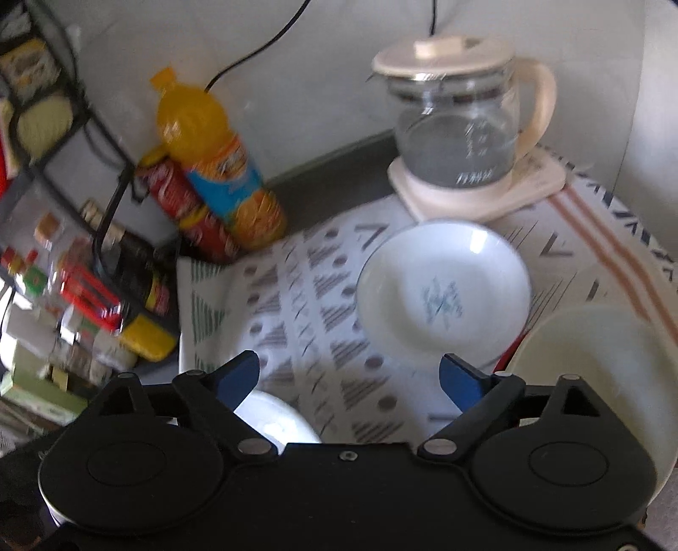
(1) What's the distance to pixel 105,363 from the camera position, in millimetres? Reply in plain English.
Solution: The distance from the camera to pixel 105,363 is 347 mm.
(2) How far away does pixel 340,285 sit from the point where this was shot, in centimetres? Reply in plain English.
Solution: The distance between the lens and pixel 340,285 is 36.0 cm.
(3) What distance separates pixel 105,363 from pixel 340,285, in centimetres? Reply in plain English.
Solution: Measured point to point, pixel 105,363 and pixel 340,285 are 36.2 cm apart.
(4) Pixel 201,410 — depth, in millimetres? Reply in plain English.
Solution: The range from the camera to pixel 201,410 is 68 mm.
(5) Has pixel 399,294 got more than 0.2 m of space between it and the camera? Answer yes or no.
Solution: yes
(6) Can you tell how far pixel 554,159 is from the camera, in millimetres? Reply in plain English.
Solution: The distance from the camera to pixel 554,159 is 372 mm.
